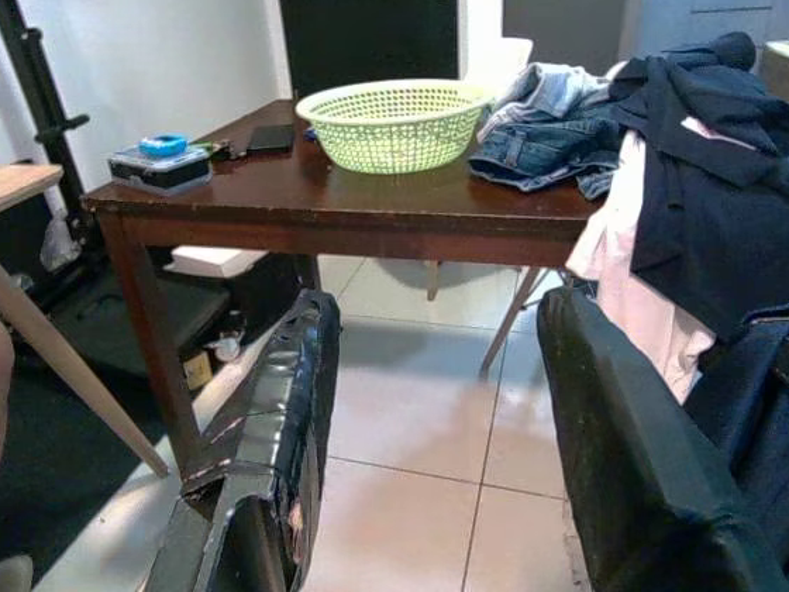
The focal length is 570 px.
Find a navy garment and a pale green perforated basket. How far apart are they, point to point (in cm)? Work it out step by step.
Navy garment: at (729, 229), depth: about 51.9 cm
Pale green perforated basket: at (390, 126), depth: about 72.6 cm
Gap across the image: about 33.2 cm
Depth gap = 72.6 - 51.9 = 20.7 cm
Distance = sqrt(gap across the image^2 + depth gap^2) = sqrt(33.2^2 + 20.7^2) = 39.1 cm
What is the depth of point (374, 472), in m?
0.998
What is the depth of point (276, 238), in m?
0.749
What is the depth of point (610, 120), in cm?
68.3
